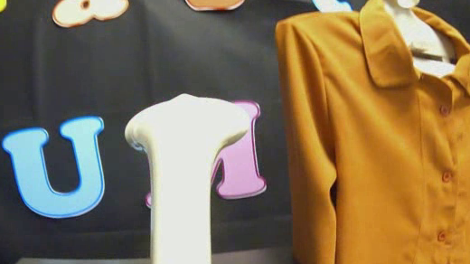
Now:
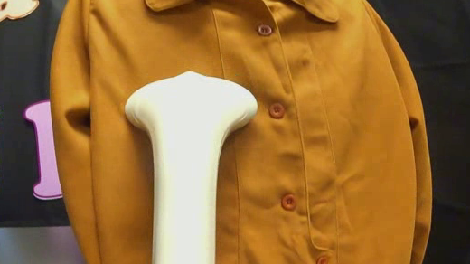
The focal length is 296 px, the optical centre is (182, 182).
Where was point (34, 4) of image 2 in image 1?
[124, 3]
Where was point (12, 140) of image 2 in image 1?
[119, 151]
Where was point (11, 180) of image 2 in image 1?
[120, 191]
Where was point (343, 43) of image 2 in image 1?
out of view
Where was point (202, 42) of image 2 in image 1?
[410, 118]
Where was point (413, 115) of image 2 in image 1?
out of view
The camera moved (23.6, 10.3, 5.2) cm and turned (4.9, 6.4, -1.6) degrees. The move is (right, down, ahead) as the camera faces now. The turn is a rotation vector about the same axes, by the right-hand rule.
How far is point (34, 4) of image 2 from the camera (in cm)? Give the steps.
Match in image 1: (124, 3)
Lens distortion: too large to triangulate
Estimated depth ≈ 70.2 cm
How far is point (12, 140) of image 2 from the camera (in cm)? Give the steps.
Match in image 1: (119, 151)
Lens distortion: too large to triangulate
Estimated depth ≈ 75.5 cm
